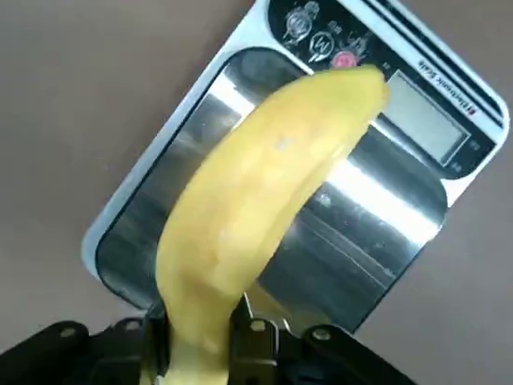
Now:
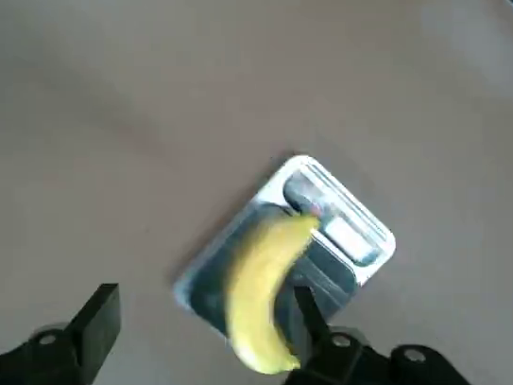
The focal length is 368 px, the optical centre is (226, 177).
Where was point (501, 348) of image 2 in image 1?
out of view
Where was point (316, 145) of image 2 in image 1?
out of view
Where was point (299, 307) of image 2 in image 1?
on the gripper
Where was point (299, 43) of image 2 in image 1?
out of view
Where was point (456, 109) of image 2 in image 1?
out of view
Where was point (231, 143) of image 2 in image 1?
out of view
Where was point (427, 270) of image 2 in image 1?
out of view
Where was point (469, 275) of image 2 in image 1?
out of view
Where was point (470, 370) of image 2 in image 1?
out of view
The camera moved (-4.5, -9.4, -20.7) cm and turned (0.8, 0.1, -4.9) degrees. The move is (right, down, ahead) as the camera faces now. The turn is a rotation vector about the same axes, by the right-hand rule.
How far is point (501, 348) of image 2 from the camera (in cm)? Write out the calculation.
In image 1: out of view, so can't triangulate
Depth by eye: about 44.4 cm
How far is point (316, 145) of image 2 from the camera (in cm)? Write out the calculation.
In image 1: out of view, so can't triangulate
Depth by eye: about 39.6 cm
